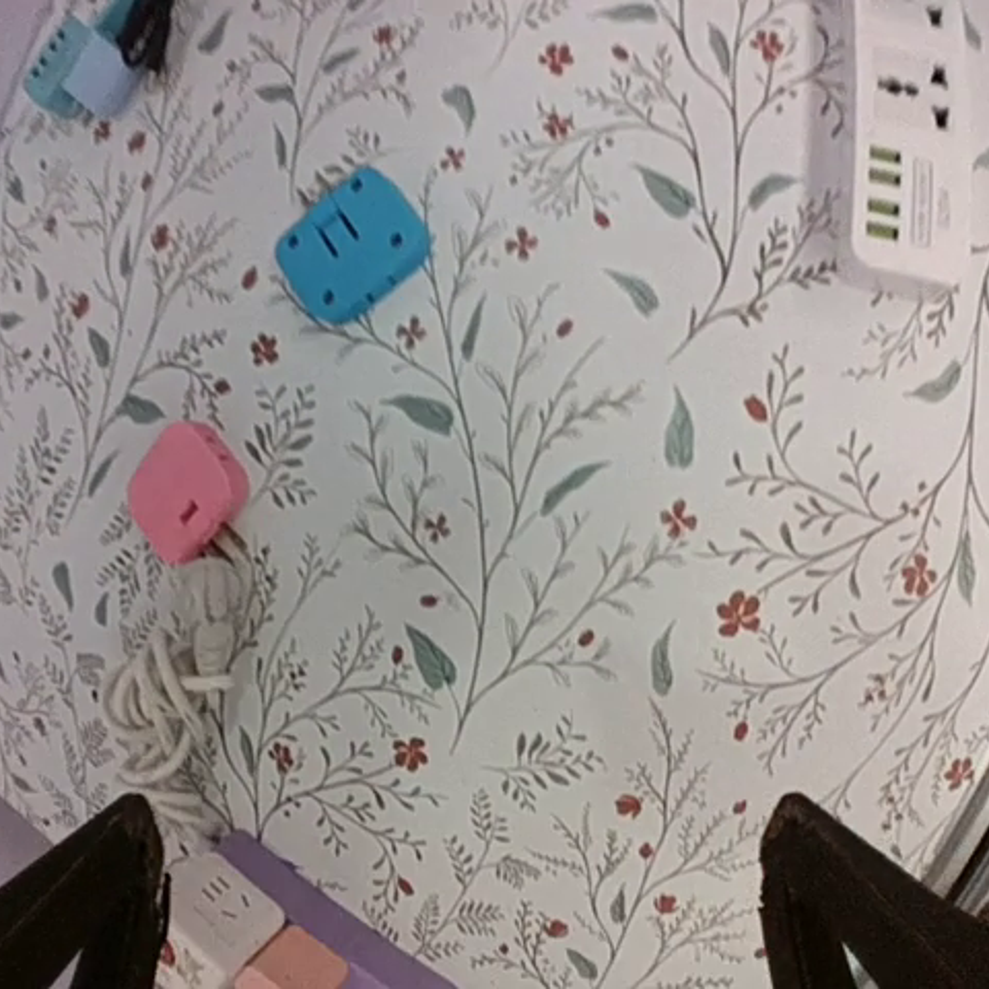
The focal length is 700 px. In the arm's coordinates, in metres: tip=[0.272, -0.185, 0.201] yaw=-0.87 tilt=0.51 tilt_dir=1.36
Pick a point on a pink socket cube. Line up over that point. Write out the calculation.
Pink socket cube: at (188, 485)
Going straight down, the gripper lands at: (619, 594)
Offset right in the picture ~ -0.209 m
Offset up in the picture ~ 0.043 m
Picture right, in the arm's axes = (cos(yaw), sin(yaw)) = (cos(-0.87), sin(-0.87)) = (0.645, -0.764)
Picture up, in the arm's axes = (-sin(yaw), cos(yaw)) = (0.764, 0.645)
Move = offset right * picture right + offset up * picture up = -0.209 * (0.645, -0.764) + 0.043 * (0.764, 0.645) = (-0.102, 0.187) m
New position = tip + move = (0.272, -0.185) + (-0.102, 0.187) = (0.170, 0.002) m
Length of the move = sqrt((-0.102)**2 + 0.187**2) = 0.213 m
Lined up to begin with (within 0.02 m)? 0.213 >= 0.02, so no
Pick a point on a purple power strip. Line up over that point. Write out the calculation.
Purple power strip: at (322, 911)
Going straight down, the gripper lands at: (619, 594)
Offset right in the picture ~ -0.144 m
Offset up in the picture ~ -0.186 m
Picture right, in the arm's axes = (cos(yaw), sin(yaw)) = (cos(-0.87), sin(-0.87)) = (0.645, -0.764)
Picture up, in the arm's axes = (-sin(yaw), cos(yaw)) = (0.764, 0.645)
Move = offset right * picture right + offset up * picture up = -0.144 * (0.645, -0.764) + (-0.186) * (0.764, 0.645) = (-0.235, -0.010) m
New position = tip + move = (0.272, -0.185) + (-0.235, -0.010) = (0.037, -0.195) m
Length of the move = sqrt((-0.235)**2 + (-0.010)**2) = 0.235 m
Lined up to begin with (within 0.02 m)? 0.235 >= 0.02, so no
